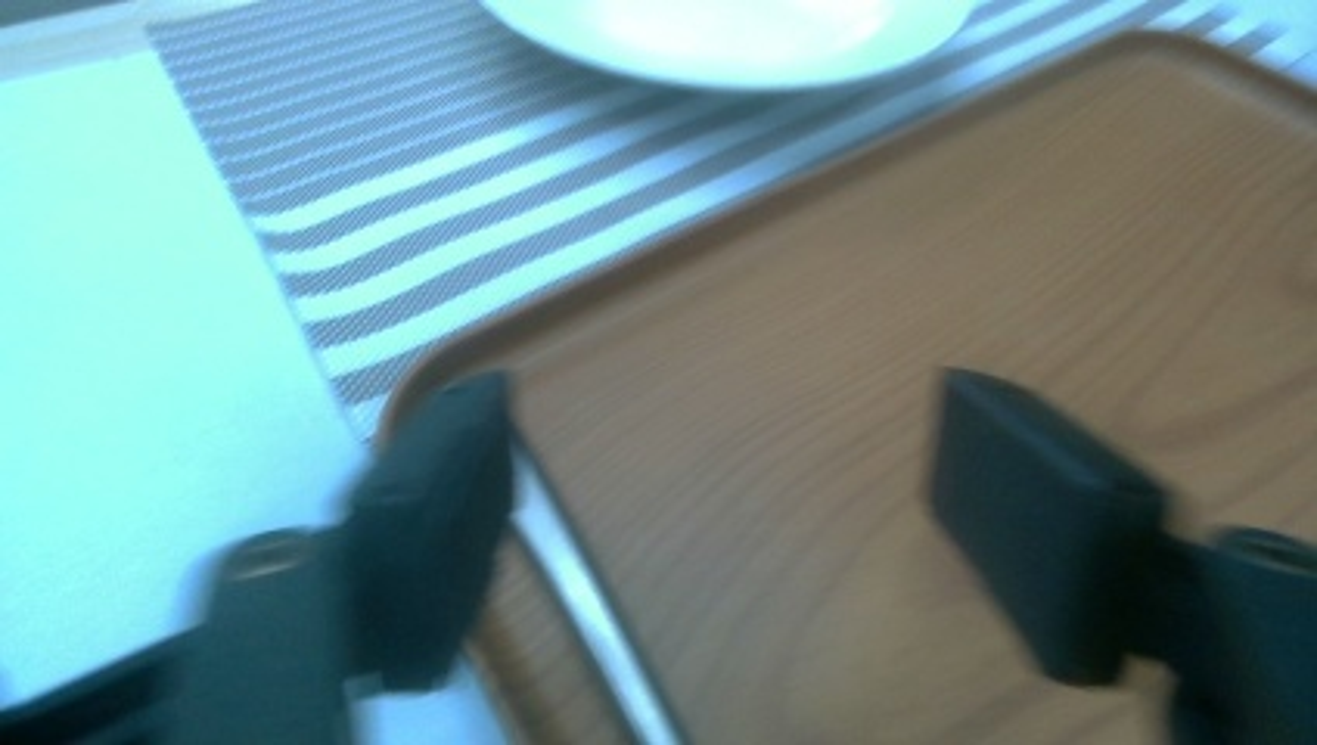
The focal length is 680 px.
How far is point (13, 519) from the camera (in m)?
0.161
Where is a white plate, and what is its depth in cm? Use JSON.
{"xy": [743, 45], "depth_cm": 29.0}
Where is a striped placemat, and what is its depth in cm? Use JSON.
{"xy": [451, 169], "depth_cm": 24.2}
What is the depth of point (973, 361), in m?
0.196
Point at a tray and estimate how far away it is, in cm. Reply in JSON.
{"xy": [1057, 243], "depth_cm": 22.8}
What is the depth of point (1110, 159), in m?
0.257
